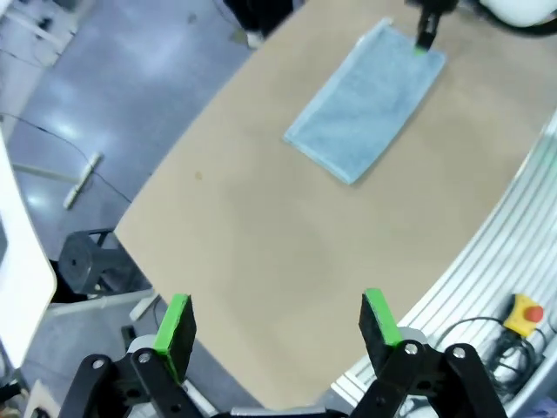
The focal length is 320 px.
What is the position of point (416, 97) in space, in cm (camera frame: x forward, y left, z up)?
(55.2, -27.2, 23.1)

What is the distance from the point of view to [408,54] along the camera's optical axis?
1.842ft

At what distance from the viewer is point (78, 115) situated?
6.655 ft

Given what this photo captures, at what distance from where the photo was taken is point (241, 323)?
608 millimetres

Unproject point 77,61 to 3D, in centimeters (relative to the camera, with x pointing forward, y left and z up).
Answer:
(214.3, 176.2, 134.5)

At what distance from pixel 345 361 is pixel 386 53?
2.044 ft

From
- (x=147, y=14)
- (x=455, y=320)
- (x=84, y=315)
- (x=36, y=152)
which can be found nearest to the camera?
(x=455, y=320)

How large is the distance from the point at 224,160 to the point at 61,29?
312.5 cm

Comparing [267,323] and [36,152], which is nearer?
[267,323]

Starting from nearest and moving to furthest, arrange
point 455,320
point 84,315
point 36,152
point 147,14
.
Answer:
point 455,320, point 84,315, point 147,14, point 36,152

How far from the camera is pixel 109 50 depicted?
202.8cm

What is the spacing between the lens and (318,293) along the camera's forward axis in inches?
22.56

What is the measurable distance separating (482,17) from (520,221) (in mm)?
489

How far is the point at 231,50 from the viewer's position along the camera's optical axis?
5.554ft

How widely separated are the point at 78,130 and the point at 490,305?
2.591 metres

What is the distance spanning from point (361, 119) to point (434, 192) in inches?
7.70

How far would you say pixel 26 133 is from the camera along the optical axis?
2.249m

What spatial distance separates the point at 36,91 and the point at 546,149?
3.624 m

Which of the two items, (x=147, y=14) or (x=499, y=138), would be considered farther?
(x=147, y=14)

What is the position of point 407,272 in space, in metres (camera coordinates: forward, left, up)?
(0.533, -0.235, -0.104)

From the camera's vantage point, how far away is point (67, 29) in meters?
2.272

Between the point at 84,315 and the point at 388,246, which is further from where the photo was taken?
the point at 84,315

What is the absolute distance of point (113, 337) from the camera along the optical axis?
5.687 ft
